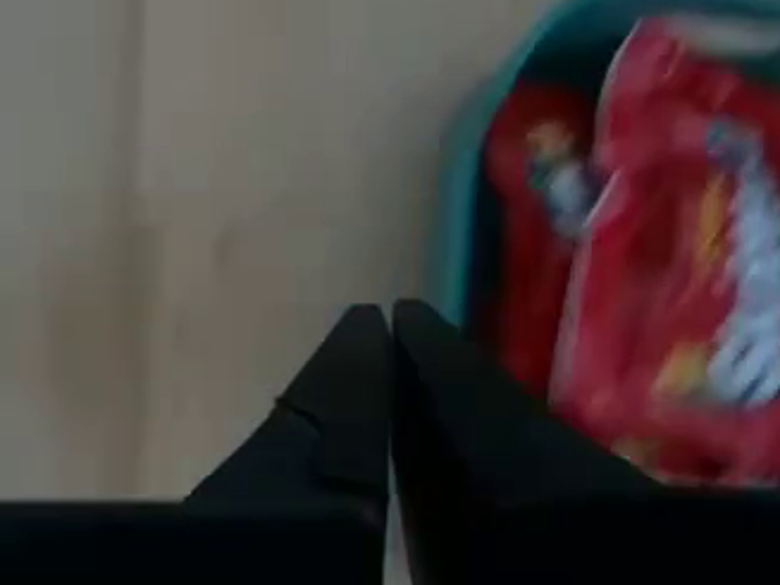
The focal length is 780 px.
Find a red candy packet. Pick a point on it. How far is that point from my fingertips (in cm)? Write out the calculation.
Where the fingertips would meet: at (369, 334), depth ≈ 10.9 cm
Red candy packet: at (719, 352), depth ≈ 15.1 cm
Forward = object depth − fingertip depth = 15.1 − 10.9 = 4.2 cm
Right of the fingertips ≈ 7.3 cm
Down from the fingertips ≈ 1.1 cm
Distance = √(forward² + right² + down²) = √(4.2² + 7.3² + 1.1²) = 8.5 cm
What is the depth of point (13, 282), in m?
0.18
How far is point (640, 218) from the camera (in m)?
0.16
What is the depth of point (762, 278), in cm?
15.5
